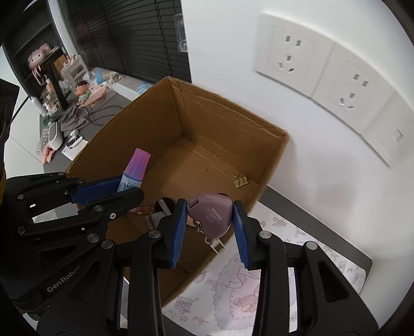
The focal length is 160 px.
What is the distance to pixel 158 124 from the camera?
14.48 inches

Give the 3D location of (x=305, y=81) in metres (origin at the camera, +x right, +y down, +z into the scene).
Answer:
(0.121, -0.102, 0.143)

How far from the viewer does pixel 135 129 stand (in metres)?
0.315

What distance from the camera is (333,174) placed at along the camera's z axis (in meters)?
0.210

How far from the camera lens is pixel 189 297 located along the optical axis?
28.8 centimetres

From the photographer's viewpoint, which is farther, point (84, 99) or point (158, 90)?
point (84, 99)

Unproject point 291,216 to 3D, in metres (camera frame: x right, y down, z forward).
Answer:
(0.225, 0.129, 0.352)

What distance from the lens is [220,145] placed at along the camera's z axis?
15.14 inches

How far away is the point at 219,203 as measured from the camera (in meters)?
0.118

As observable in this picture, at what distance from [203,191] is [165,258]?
0.334 meters

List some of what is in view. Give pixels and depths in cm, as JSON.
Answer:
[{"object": "mauve heart-shaped keychain", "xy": [211, 215], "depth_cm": 12.1}, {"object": "brass binder clip", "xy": [241, 180], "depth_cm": 40.0}, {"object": "pink printed mat", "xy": [246, 287], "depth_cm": 29.0}, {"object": "bottle", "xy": [136, 165], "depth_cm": 14.3}]

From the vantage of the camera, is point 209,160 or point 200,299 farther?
point 209,160

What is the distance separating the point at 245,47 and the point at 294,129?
5.59 inches

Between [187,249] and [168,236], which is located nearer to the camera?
[168,236]

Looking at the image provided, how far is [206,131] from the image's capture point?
15.02 inches

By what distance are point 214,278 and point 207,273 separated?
2.2 cm

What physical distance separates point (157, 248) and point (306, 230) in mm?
408

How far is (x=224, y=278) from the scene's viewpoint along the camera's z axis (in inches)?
12.04
